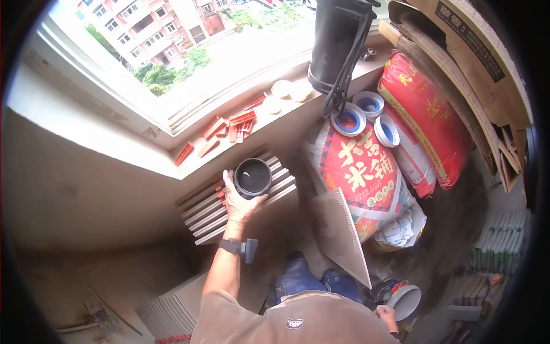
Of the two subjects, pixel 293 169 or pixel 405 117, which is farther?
pixel 293 169

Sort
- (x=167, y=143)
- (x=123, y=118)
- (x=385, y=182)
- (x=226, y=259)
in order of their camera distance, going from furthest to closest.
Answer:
(x=385, y=182)
(x=167, y=143)
(x=226, y=259)
(x=123, y=118)

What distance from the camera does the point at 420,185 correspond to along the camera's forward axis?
1.799ft

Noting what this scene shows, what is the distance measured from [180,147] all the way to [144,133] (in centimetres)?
13.8

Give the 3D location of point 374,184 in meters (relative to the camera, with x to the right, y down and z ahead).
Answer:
(0.368, 0.055, 0.538)

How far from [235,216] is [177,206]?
0.259 metres

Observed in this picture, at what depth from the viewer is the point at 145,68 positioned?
6880 mm

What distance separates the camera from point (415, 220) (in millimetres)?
633

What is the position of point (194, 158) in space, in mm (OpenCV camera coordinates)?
(-211, -30, 473)

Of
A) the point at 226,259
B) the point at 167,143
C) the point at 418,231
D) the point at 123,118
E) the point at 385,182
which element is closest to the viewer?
the point at 123,118

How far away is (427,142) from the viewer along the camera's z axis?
428mm

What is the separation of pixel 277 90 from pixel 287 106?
0.057 m

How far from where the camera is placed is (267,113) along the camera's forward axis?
477mm

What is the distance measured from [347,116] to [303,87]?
0.226 meters

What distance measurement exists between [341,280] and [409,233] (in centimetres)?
41.5

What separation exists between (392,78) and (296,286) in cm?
80.4

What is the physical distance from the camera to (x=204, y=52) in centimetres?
644.2

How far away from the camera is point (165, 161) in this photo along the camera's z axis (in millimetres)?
420

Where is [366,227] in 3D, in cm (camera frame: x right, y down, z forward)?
(36.6, 22.0, 56.1)

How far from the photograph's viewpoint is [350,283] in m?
0.655

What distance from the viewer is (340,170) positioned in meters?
0.566

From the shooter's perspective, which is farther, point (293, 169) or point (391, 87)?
point (293, 169)

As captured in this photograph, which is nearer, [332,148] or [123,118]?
[123,118]
